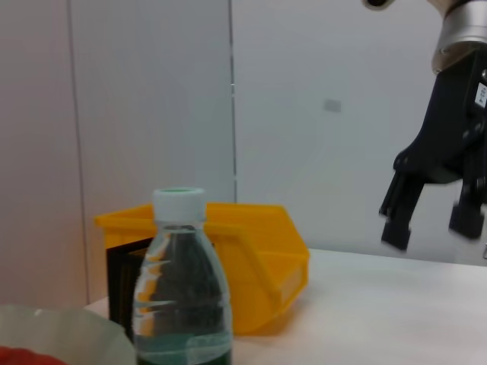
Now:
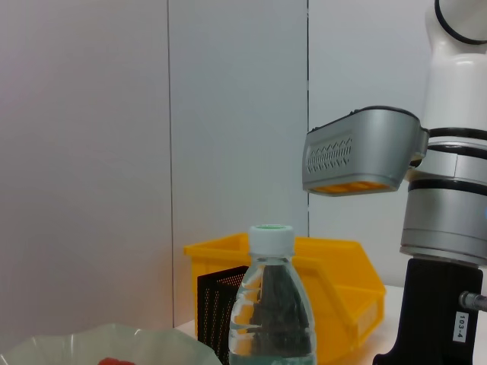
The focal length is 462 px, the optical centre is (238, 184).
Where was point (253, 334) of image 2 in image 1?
[159, 312]
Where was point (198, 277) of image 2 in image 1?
[107, 250]
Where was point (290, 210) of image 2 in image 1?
[215, 176]
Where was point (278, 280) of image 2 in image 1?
[187, 250]
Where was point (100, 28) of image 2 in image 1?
out of view
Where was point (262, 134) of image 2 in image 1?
[184, 95]
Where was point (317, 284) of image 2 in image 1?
[239, 252]
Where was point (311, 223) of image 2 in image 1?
[238, 190]
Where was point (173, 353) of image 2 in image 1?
[79, 335]
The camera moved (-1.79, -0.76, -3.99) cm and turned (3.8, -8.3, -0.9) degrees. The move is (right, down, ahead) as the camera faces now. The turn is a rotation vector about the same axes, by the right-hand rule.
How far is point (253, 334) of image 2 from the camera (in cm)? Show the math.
In image 1: (159, 312)
Lens distortion: small
Corrected for the turn = (159, 312) rotated by (-3.8, 8.3, 0.9) degrees = (224, 343)
Parallax in x = 224 - 253 = -29 px
Pixels from centre = 224 - 238 = -14 px
Depth = (focal length * move right - pixels from centre * move ahead) / parallax = (462 * (-1.79) - (-14) * (-3.99)) / (-29) = (-826.98 - 55.86) / (-29) = -882.84 / (-29) = 30.4 cm
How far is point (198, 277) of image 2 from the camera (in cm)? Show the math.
In image 1: (107, 250)
Lens distortion: small
Corrected for the turn = (107, 250) rotated by (-3.8, 8.3, 0.9) degrees = (175, 278)
Parallax in x = 175 - 198 = -23 px
Pixels from centre = 175 - 238 = -63 px
Depth = (focal length * move right - pixels from centre * move ahead) / parallax = (462 * (-1.79) - (-63) * (-3.99)) / (-23) = (-826.98 - 251.37) / (-23) = -1078.35 / (-23) = 46.9 cm
